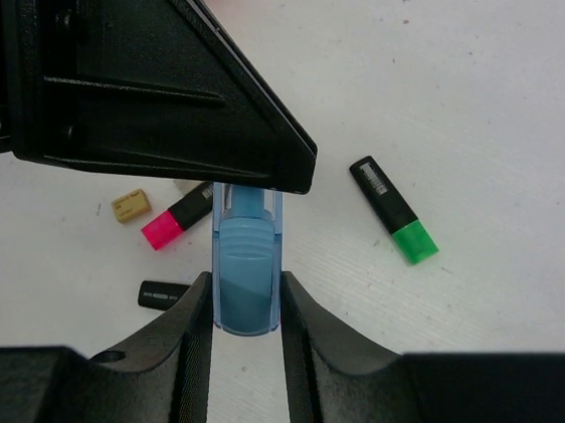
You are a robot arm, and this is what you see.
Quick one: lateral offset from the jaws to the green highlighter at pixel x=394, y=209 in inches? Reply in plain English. 4.9 inches to the right or so.
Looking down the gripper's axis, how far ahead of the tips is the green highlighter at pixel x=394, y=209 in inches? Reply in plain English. Approximately 5.8 inches.
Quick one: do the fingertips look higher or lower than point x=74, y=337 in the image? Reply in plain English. In the image, the fingertips appear higher than point x=74, y=337.
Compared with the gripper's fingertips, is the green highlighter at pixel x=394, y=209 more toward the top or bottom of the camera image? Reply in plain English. The green highlighter at pixel x=394, y=209 is nearer the top of the camera image than the gripper's fingertips.
